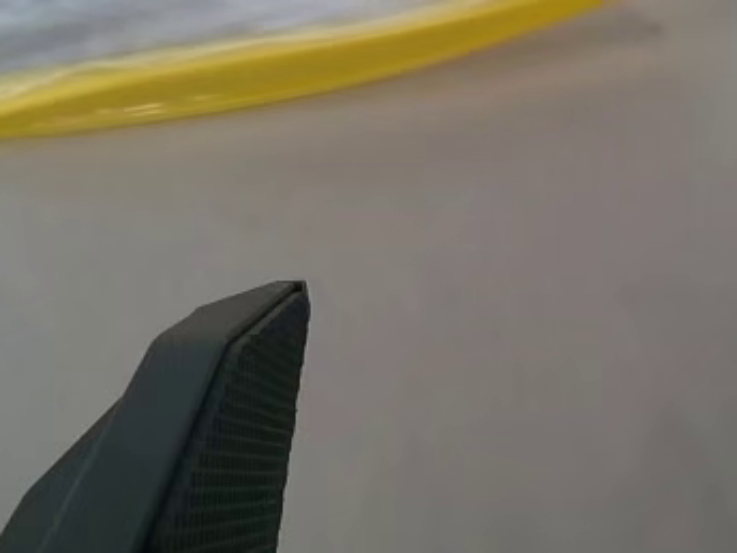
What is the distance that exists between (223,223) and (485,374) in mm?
71

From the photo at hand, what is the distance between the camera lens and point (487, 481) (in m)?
0.126

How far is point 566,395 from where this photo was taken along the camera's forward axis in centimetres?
13.8

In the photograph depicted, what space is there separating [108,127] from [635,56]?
12.6 centimetres

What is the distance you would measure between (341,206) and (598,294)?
0.059 meters

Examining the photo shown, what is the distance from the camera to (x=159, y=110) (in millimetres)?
194

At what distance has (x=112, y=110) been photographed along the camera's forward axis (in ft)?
0.635

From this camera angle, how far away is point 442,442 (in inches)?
5.29

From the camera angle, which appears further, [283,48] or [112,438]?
[283,48]

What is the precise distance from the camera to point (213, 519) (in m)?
0.070

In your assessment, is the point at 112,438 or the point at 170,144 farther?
the point at 170,144

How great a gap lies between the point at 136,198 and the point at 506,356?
0.306 ft

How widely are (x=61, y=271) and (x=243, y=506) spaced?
0.396ft

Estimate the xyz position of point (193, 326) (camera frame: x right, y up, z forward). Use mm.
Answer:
(-16, -5, 84)

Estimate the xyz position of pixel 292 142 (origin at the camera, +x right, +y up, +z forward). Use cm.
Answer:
(-1.7, 3.1, 19.8)

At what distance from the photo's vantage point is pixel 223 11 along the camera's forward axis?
8.14 inches

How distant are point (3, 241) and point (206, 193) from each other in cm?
4.4

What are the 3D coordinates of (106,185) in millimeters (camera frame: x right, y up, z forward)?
(-58, 21, 196)

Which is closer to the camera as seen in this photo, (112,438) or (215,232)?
(112,438)

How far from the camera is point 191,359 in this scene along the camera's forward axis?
77 mm

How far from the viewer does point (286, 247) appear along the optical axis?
178mm
